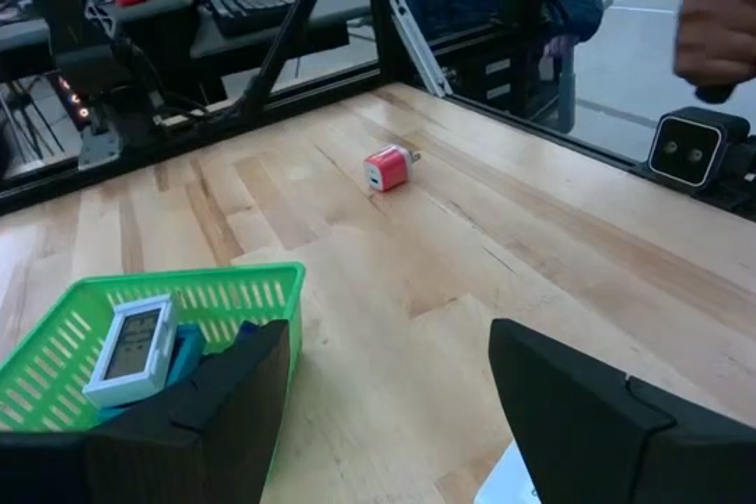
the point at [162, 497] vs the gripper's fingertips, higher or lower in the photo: lower
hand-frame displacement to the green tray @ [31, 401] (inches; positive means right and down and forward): (-7, 4, 4)
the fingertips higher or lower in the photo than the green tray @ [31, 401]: higher
